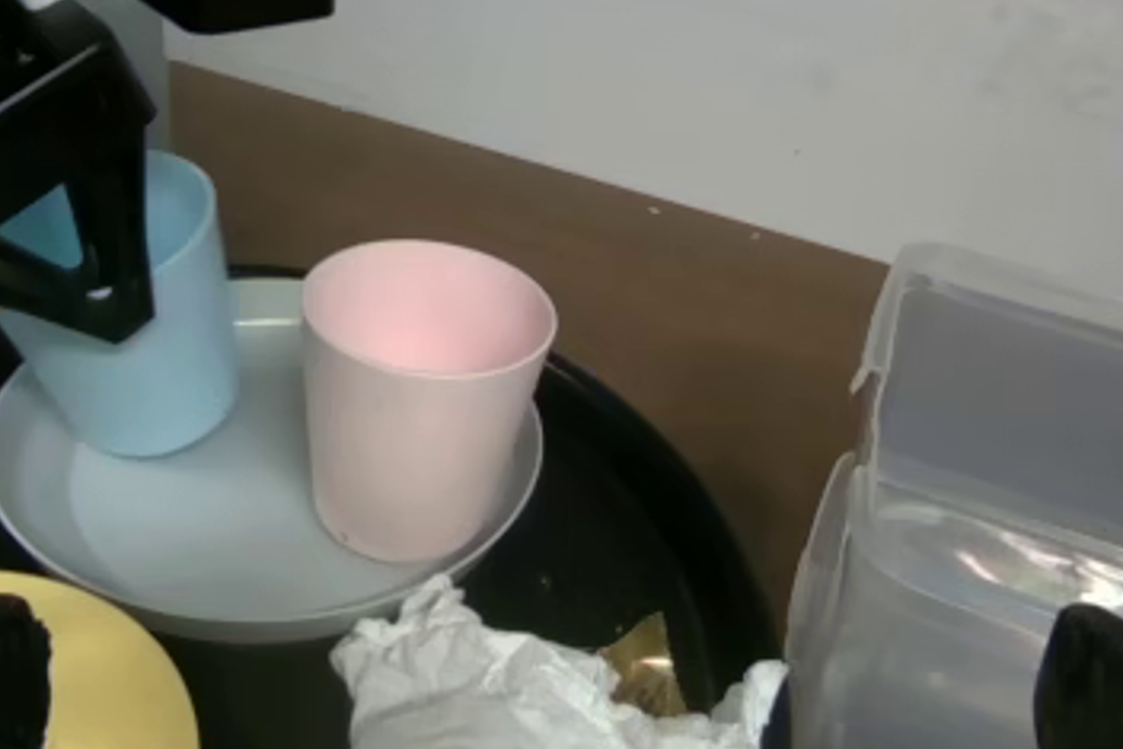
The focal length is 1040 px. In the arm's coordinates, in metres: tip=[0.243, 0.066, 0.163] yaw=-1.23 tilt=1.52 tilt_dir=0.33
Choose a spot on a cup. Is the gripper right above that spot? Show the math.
Cup: at (180, 345)
Where the gripper would land: below the picture
Offset right in the picture ~ -0.095 m
Offset up in the picture ~ 0.200 m
Picture right, in the arm's axes = (cos(yaw), sin(yaw)) = (cos(-1.23), sin(-1.23)) = (0.334, -0.942)
Picture up, in the arm's axes = (-sin(yaw), cos(yaw)) = (0.942, 0.334)
Move = offset right * picture right + offset up * picture up = -0.095 * (0.334, -0.942) + 0.200 * (0.942, 0.334) = (0.157, 0.156) m
New position = tip + move = (0.243, 0.066) + (0.157, 0.156) = (0.400, 0.222) m
Length of the move = sqrt(0.157**2 + 0.156**2) = 0.221 m
Lined up (within 0.02 m)? 0.221 >= 0.02, so no
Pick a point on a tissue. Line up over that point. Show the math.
Tissue: at (547, 741)
Where the gripper would land: below the picture
Offset right in the picture ~ 0.021 m
Offset up in the picture ~ 0.095 m
Picture right, in the arm's axes = (cos(yaw), sin(yaw)) = (cos(-1.23), sin(-1.23)) = (0.334, -0.942)
Picture up, in the arm's axes = (-sin(yaw), cos(yaw)) = (0.942, 0.334)
Move = offset right * picture right + offset up * picture up = 0.021 * (0.334, -0.942) + 0.095 * (0.942, 0.334) = (0.097, 0.012) m
New position = tip + move = (0.243, 0.066) + (0.097, 0.012) = (0.340, 0.078) m
Length of the move = sqrt(0.097**2 + 0.012**2) = 0.098 m
Lined up to begin with (within 0.02 m)? 0.098 >= 0.02, so no
